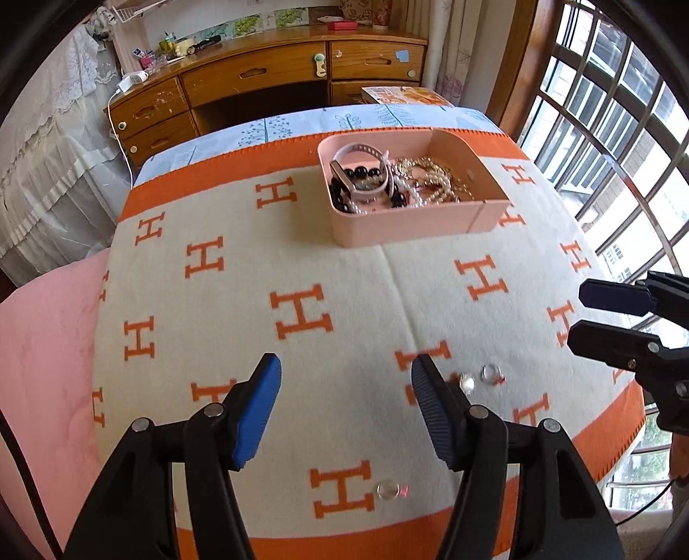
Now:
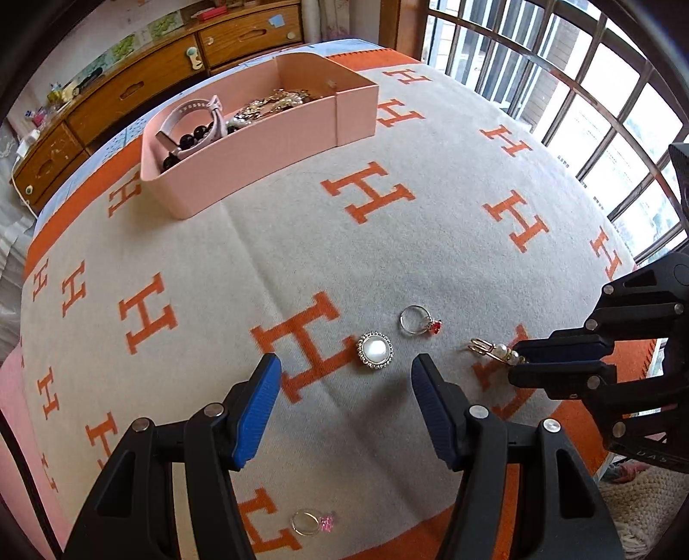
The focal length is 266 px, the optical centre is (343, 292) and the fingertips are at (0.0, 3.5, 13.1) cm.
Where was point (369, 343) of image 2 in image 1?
[465, 380]
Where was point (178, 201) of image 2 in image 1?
[351, 236]
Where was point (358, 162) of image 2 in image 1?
[479, 252]
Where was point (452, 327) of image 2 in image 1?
[509, 383]
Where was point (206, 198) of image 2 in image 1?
[371, 241]
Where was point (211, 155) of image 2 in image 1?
[393, 217]
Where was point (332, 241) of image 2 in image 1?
[455, 308]
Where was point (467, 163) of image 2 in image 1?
[545, 272]
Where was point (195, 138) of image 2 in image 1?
[355, 174]
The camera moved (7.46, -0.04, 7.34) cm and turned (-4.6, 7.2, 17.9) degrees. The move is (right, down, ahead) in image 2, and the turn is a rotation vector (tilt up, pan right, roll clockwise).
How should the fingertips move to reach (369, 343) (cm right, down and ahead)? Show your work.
In image 1: (465, 380)
Lens distortion: too large to triangulate
Estimated depth ≈ 13.0 cm
Right of the camera = (x − centre x) × depth ÷ focal length = (369 − 343) × 13.0 ÷ 266 = 1.3 cm
Down from the camera = (y − centre y) × depth ÷ focal length = (343 − 292) × 13.0 ÷ 266 = 2.5 cm
Offset = (right, down, depth) − fingertips = (1.3, 2.5, 13.0) − (0.0, 3.5, 13.1) = (1.3, -1.0, -0.1) cm
Between the fingers? yes
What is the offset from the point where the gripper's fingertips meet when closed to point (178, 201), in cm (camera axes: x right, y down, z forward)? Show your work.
In image 1: (351, 236)
Lens distortion: too large to triangulate
Estimated depth ≈ 14.8 cm
Right of the camera ≈ -11.2 cm
Down from the camera ≈ -6.2 cm
Offset = (right, down, depth) − fingertips = (-11.2, -6.2, 14.8) − (0.0, 3.5, 13.1) = (-11.2, -9.7, 1.7) cm
Between the fingers? no
